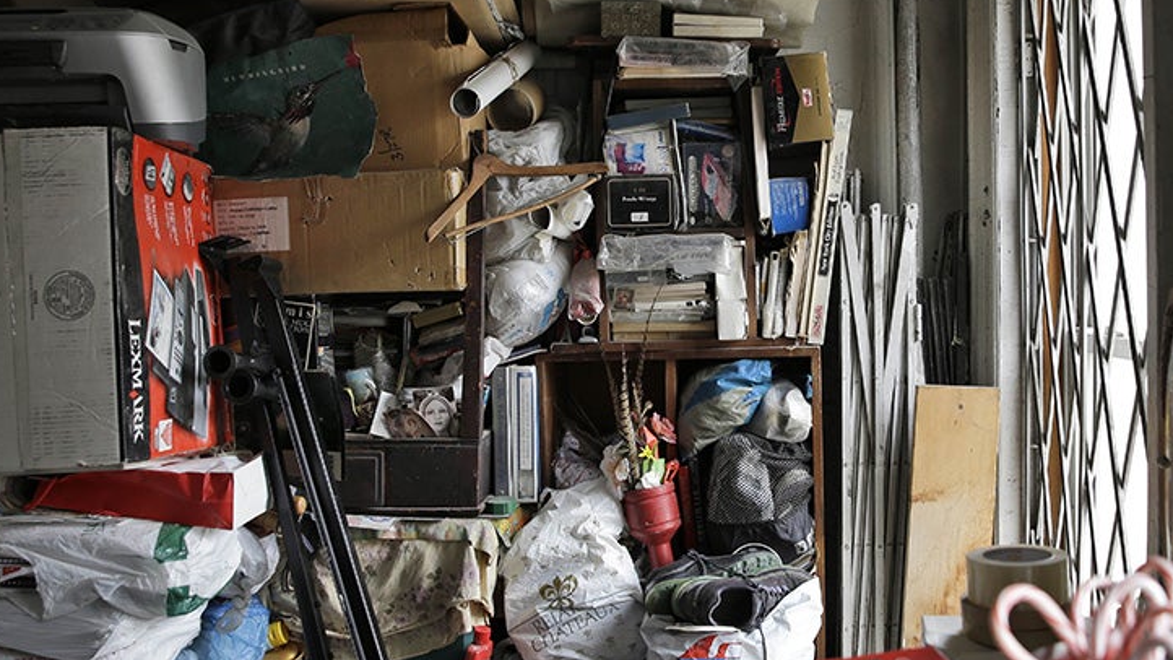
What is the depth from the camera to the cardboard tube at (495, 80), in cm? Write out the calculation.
Edges: (453, 112), (535, 45)
Physical span across the line of sight ≈ 29.0 cm
Apparent span = √((535 − 453)² + (112 − 45)²) = 106 px
Focal length ≈ 1110 px
Depth = focal length × physical span / apparent span = 1110 × 29.0 / 106 = 303.7 cm
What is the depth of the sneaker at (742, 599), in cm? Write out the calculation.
Edges: (673, 593), (813, 579)
Physical span across the line of sight ≈ 36.7 cm
Apparent span = √((813 − 673)² + (593 − 579)²) = 141 px
Depth = focal length × physical span / apparent span = 1110 × 36.7 / 141 = 288.9 cm
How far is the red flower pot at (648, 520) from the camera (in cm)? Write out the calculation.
Edges: (654, 485), (654, 569)
Physical span across the line of sight ≈ 23.3 cm
Apparent span = 569 − 485 = 84 px
Depth = focal length × physical span / apparent span = 1110 × 23.3 / 84 = 307.9 cm
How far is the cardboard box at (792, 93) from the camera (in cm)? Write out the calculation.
Edges: (797, 51), (797, 145)
Physical span across the line of sight ≈ 26.3 cm
Apparent span = 145 − 51 = 94 px
Depth = focal length × physical span / apparent span = 1110 × 26.3 / 94 = 310.6 cm
